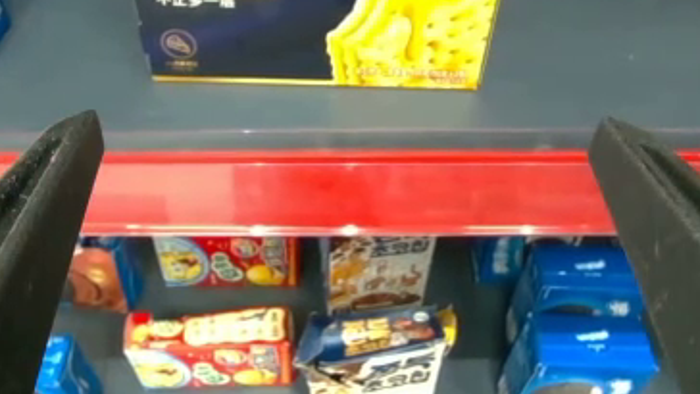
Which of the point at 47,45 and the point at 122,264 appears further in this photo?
the point at 122,264

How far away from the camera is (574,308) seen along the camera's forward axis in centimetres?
58.5

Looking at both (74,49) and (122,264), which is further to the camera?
(122,264)

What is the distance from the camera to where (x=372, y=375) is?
0.527 m

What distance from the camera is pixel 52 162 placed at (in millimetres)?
108

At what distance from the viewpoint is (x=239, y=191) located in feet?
0.972

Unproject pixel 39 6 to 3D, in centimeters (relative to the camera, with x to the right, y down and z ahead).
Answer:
(-18.2, -11.1, 35.2)

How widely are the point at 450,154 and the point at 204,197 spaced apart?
0.383 feet

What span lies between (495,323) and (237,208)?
0.475 meters

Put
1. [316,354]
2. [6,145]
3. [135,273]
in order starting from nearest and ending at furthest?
[6,145] < [316,354] < [135,273]

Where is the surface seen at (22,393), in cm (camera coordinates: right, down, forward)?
(-4.8, 2.9, 8.9)

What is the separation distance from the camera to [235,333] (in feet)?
1.943

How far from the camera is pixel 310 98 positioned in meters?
0.315

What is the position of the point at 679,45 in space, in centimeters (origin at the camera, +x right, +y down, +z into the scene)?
(17.9, -8.3, 35.9)

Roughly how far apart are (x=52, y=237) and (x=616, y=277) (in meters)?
0.578

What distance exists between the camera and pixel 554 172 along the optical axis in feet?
0.979

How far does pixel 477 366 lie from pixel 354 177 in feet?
1.453

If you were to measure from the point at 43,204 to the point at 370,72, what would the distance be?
23.3cm

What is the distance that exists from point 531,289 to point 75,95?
44.7 centimetres

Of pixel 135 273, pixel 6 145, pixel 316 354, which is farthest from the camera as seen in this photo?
pixel 135 273

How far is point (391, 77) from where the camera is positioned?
0.317m

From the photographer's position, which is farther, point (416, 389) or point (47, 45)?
point (416, 389)

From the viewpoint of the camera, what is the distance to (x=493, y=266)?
2.347 feet
